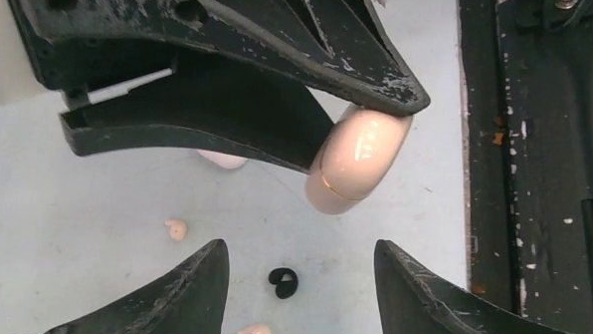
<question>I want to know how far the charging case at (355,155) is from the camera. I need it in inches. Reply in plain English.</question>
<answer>The camera sees the charging case at (355,155) at a depth of 5 in.</answer>
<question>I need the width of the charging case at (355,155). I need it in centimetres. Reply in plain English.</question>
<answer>From the image, the width of the charging case at (355,155) is estimated at 2 cm.</answer>
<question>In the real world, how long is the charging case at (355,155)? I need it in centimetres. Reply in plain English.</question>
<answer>From one end to the other, the charging case at (355,155) is roughly 4 cm.</answer>
